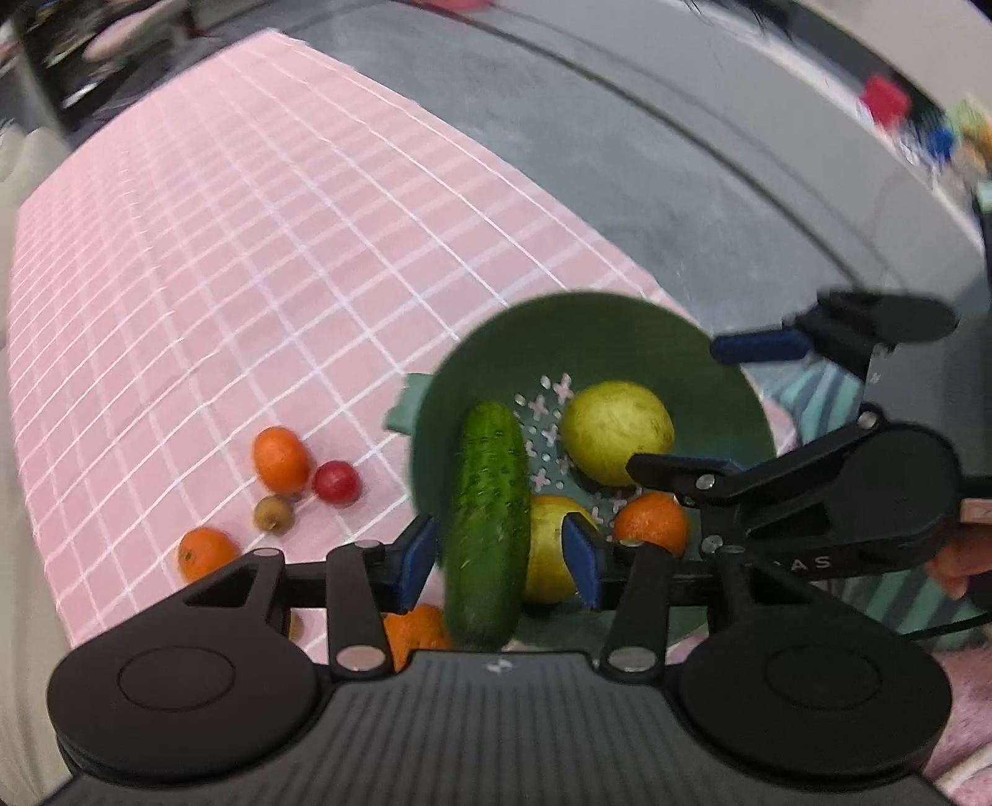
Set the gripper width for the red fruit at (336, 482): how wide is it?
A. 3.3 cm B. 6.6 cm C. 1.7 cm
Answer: A.
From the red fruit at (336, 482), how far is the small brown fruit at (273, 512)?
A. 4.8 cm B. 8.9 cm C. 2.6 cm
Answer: A.
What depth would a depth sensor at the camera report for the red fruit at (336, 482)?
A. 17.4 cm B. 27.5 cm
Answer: B.
